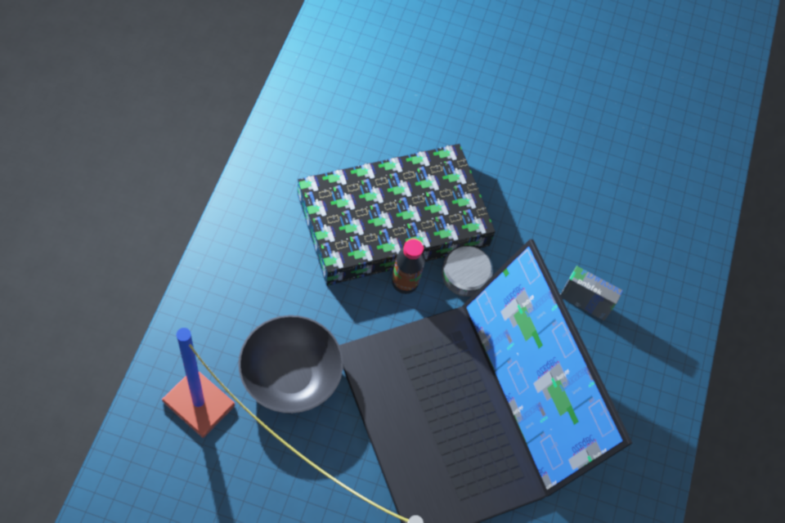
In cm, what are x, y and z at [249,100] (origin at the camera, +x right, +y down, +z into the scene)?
(-40.1, -45.4, 286.9)

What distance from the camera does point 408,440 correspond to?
5.309ft

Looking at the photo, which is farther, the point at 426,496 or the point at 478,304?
the point at 478,304

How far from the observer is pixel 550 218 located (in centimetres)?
184.3

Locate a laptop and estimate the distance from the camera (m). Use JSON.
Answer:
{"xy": [484, 400], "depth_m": 1.660}

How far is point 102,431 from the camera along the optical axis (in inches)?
62.57

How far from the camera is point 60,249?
260.6 cm

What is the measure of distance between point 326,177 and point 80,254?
1.086 m

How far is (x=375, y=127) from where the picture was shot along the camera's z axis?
1.895 metres

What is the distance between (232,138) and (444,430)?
1422 mm

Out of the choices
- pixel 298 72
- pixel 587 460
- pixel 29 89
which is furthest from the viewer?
pixel 29 89

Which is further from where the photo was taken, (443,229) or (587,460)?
(443,229)

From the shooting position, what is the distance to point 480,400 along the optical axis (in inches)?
65.36

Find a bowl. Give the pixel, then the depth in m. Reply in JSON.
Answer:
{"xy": [290, 364], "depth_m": 1.665}

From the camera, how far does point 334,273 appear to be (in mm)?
1702

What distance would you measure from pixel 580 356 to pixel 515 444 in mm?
213

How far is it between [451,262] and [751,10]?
91.1 cm

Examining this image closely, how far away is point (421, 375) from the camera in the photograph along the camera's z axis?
1669 millimetres

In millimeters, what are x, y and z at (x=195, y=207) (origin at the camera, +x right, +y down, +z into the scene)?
(-520, -144, 2699)
